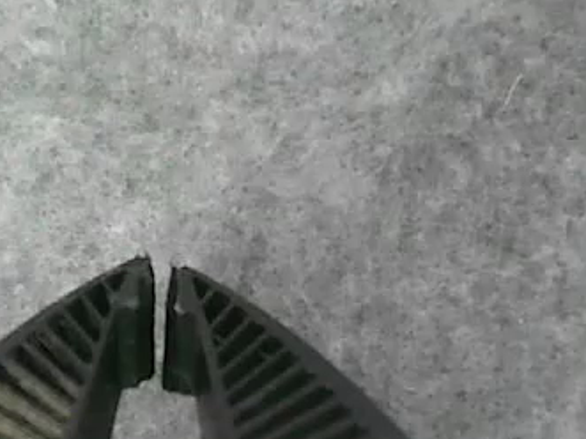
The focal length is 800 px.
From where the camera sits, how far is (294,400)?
0.326 ft

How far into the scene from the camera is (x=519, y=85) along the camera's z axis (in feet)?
0.482

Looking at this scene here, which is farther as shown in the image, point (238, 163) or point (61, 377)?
point (238, 163)

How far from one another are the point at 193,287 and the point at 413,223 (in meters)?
0.043

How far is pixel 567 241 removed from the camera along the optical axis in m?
0.147

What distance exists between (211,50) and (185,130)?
0.015 meters

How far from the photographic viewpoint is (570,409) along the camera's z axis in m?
0.146

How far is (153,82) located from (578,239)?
0.264 feet

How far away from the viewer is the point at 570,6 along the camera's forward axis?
14.8 cm

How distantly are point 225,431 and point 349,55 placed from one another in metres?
0.076

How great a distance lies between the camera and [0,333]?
0.450 ft

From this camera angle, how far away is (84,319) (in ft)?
0.377

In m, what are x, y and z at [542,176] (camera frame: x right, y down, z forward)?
(0.044, -0.008, 0.147)

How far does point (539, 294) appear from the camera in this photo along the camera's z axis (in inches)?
5.75

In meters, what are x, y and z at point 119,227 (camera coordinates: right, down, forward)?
(-0.031, 0.001, 0.139)

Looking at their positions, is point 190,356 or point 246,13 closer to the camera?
point 190,356

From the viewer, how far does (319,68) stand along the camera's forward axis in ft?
0.471

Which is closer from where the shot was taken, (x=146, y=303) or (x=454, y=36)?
(x=146, y=303)

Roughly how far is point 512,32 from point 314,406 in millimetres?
82

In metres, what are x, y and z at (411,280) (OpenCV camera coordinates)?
(0.021, 0.011, 0.144)

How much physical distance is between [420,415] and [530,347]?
0.022 metres
